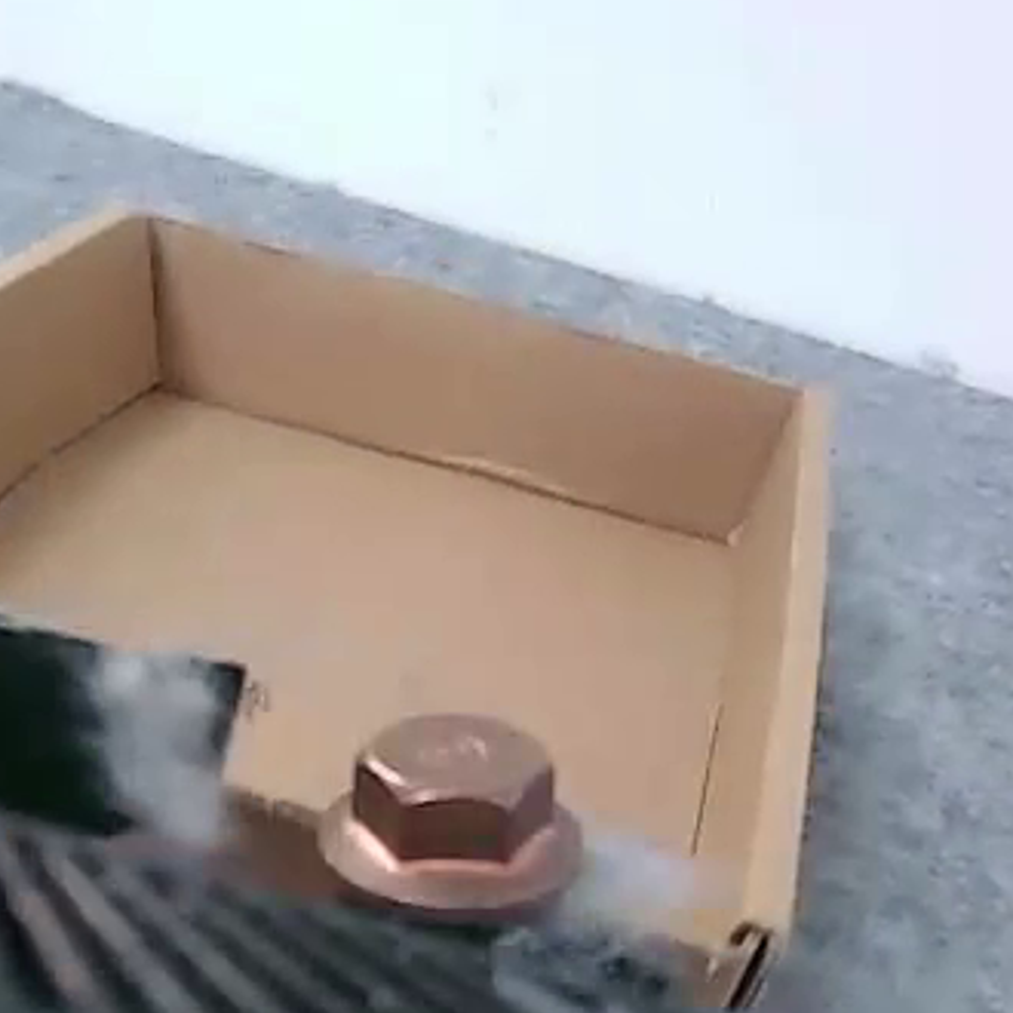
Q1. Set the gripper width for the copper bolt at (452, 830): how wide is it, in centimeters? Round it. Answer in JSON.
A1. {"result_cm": 3}

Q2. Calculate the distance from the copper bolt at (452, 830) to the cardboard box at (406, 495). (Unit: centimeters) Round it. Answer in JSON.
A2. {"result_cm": 15}

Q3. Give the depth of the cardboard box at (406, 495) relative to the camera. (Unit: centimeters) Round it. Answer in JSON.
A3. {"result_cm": 30}

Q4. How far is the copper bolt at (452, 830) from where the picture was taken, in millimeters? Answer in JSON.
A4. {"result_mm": 157}

